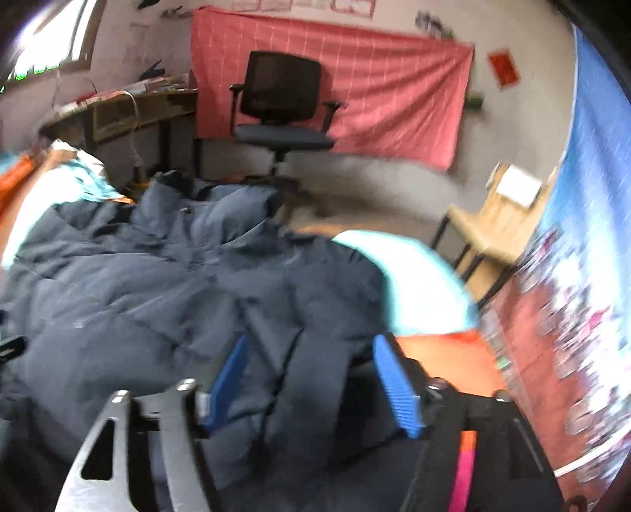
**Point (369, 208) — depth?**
1.660 m.

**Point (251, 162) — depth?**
1.511 m.

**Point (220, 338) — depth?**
0.175 m.

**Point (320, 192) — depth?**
1.687 m.

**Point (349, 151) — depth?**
1.464 m.

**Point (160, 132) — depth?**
1.242 m.

